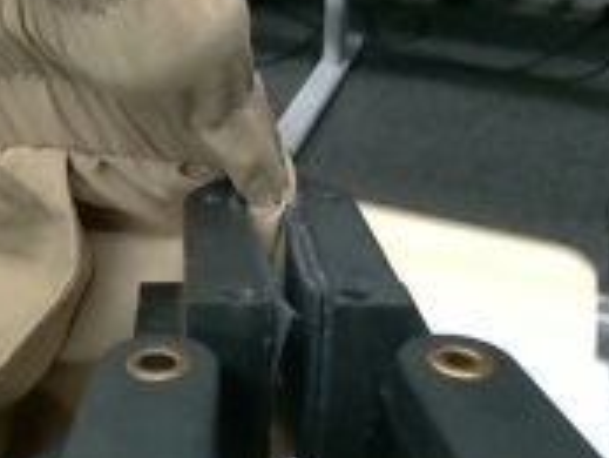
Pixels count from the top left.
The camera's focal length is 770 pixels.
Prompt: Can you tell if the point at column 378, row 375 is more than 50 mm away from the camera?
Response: yes

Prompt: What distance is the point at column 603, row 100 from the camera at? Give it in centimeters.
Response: It's roughly 173.0 cm from the lens.

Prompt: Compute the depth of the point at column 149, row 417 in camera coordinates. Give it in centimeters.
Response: Close to 6.6 cm.

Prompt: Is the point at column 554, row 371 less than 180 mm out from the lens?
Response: no

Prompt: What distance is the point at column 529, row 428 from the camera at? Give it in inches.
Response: I'd estimate 2.7 in.

